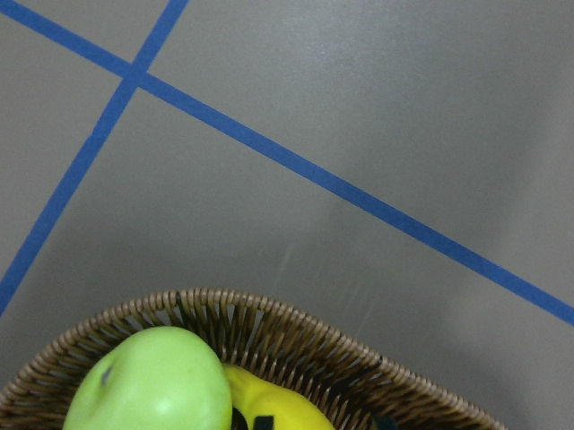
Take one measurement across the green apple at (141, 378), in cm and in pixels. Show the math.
Actual size ≈ 6.2 cm
Endpoints: (84, 378), (225, 378)
Size in pixels = 225 - 84 = 141 px
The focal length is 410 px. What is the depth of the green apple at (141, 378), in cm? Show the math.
Depth = focal length × actual size / size in pixels = 410 × 6.2 / 141 = 18.0 cm
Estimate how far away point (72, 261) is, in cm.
23.7
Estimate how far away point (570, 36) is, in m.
0.268
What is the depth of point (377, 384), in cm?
21.5
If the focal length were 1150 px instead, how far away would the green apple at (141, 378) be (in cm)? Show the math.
Depth = focal length × actual size / size in pixels = 1150 × 6.2 / 141 = 50.6 cm
